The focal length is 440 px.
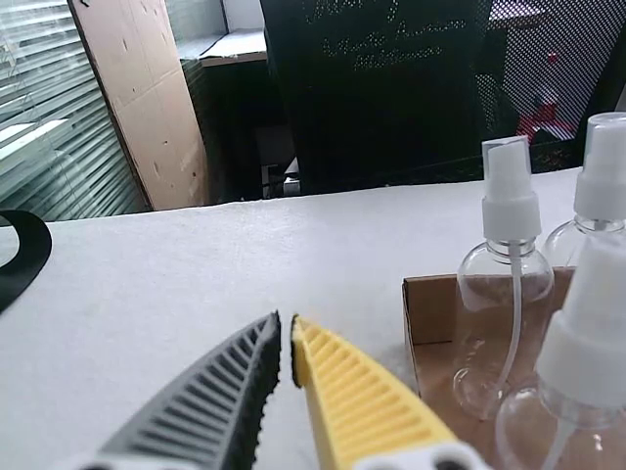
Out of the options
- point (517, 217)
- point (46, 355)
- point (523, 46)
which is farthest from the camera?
point (523, 46)

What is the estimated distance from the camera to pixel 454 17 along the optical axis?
54.0 cm

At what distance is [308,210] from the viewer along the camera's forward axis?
0.48 metres

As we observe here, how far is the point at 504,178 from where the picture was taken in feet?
0.57

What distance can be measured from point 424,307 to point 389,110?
394mm

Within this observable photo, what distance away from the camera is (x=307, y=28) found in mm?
549

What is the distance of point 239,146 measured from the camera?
170.8 centimetres

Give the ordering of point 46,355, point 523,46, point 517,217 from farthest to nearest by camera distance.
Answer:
point 523,46 → point 46,355 → point 517,217

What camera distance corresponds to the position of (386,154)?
2.144ft

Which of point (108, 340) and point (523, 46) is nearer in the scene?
point (108, 340)

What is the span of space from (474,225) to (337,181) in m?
0.28

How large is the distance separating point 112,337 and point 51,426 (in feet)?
0.26

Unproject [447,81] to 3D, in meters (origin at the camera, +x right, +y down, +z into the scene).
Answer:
(0.188, -0.197, 0.588)

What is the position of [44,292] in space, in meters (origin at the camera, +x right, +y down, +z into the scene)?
(-0.239, 0.056, 0.409)

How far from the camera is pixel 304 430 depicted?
0.837 feet

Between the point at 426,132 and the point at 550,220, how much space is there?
0.834ft

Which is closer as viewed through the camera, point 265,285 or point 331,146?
point 265,285

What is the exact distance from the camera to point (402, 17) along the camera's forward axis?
54.0cm

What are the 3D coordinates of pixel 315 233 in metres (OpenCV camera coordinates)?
(0.010, 0.002, 0.445)

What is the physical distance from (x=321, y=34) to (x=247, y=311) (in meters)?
0.37

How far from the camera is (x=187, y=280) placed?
40.3 centimetres

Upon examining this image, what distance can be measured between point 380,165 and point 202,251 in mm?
334

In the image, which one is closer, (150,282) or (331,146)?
(150,282)
